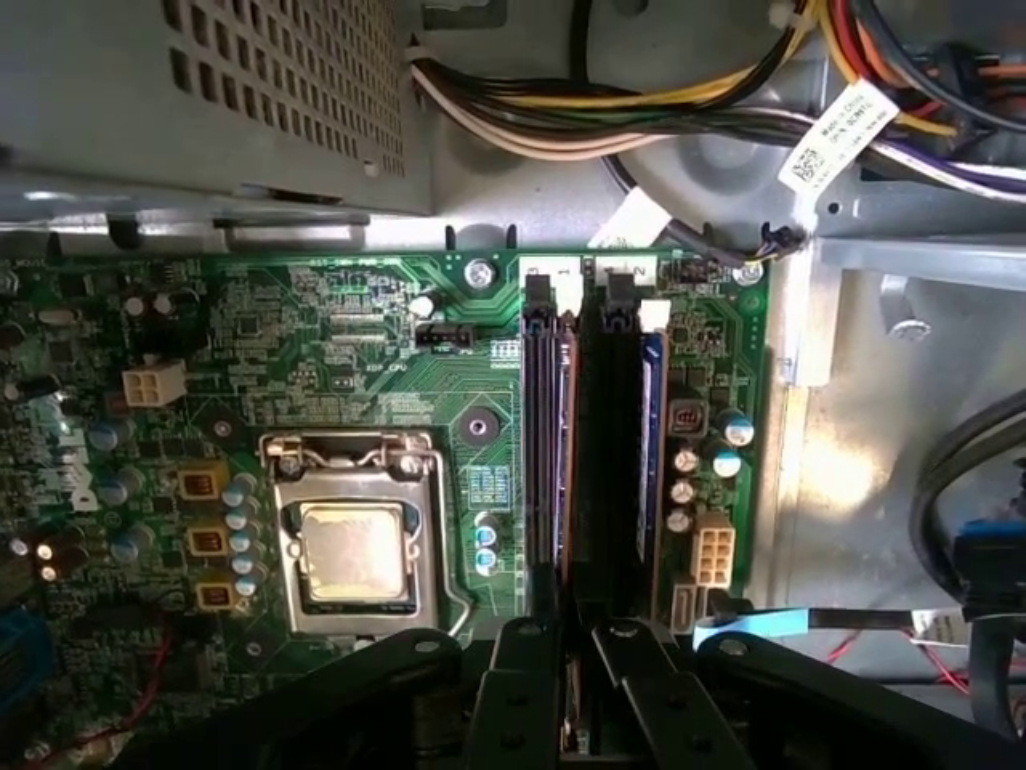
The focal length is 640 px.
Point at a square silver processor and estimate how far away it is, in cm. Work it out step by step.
Location: (355, 541)
Edges: (303, 552), (406, 552)
Apparent size = 406 − 303 = 103 px
Real size ≈ 3.1 cm
Distance = focal length × real size / apparent size = 640 × 3.1 / 103 = 19.3 cm
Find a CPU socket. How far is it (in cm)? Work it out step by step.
Location: (358, 493)
Edges: (281, 547), (444, 520)
Apparent size = √((444 − 281)² + (547 − 520)²) = 165 px
Real size ≈ 5.0 cm
Distance = focal length × real size / apparent size = 640 × 5.0 / 165 = 19.4 cm
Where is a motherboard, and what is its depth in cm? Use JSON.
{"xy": [279, 461], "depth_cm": 18.5}
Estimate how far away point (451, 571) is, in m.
0.195
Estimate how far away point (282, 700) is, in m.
0.088
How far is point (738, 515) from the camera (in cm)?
19.1
